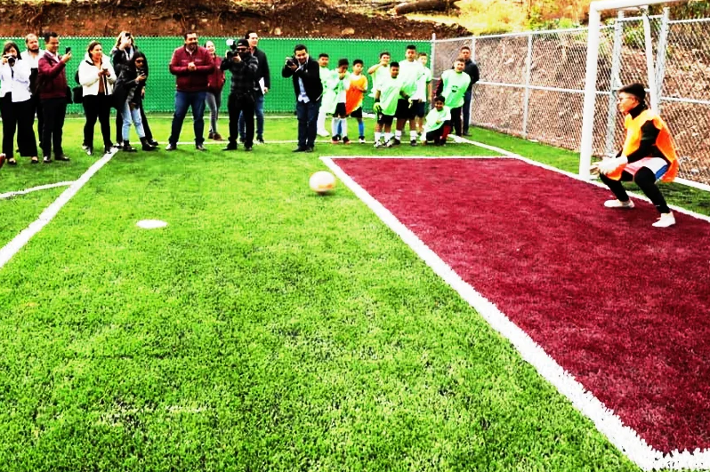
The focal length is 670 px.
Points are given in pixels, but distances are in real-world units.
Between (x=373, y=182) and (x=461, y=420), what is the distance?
6.13 meters

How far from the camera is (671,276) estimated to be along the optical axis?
17.8 ft

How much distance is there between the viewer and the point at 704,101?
8326 millimetres

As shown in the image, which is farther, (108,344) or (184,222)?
(184,222)

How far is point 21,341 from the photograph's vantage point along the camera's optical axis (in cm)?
371

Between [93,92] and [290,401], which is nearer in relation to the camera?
[290,401]

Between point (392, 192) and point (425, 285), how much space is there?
3.57 m

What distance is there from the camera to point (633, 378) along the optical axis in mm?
3703

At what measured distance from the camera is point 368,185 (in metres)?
8.90

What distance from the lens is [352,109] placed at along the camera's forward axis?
13.2 meters

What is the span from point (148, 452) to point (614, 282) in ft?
12.5

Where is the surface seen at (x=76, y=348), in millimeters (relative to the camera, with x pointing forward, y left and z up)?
(3673, 1556, -626)

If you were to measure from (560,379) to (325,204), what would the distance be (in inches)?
172

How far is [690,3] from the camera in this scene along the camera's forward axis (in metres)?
16.4

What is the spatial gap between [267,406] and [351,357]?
2.31 ft

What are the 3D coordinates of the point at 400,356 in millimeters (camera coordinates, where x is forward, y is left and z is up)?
(3823, -250, -668)

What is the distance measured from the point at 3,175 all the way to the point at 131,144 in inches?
147

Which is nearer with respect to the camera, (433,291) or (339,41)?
(433,291)

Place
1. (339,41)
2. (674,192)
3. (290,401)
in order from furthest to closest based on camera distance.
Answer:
(339,41) > (674,192) > (290,401)

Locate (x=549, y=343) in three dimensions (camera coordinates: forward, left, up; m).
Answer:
(4.08, -1.14, -0.63)

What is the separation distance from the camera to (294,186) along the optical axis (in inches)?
342

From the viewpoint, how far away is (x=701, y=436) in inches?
124

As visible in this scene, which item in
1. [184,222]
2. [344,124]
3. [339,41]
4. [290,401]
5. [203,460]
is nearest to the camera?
[203,460]
